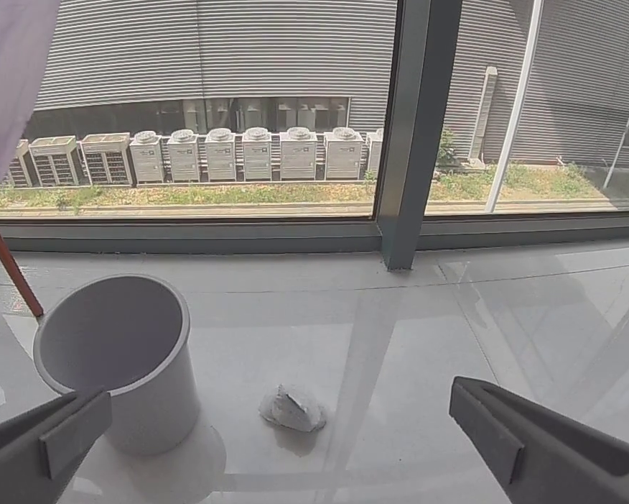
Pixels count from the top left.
how far away is the spot at pixel [207, 136] from the camera in this shot
Use a full sentence.
The range from the camera to the spot at pixel [207, 136] is 0.857 metres.
Tell me the distance from the camera to the spot at pixel [248, 327]. Use a full sentence.
The spot at pixel [248, 327] has a depth from the camera of 0.773 metres.
What's the z-distance of the spot at pixel [361, 461] from the camera? Use a full sentence.
The spot at pixel [361, 461] appears at a camera distance of 0.570 metres.
How far from the camera would you say the spot at pixel [582, 323] is? Use a full sentence.
Relative to the camera, the spot at pixel [582, 323] sits at a depth of 0.805 metres.
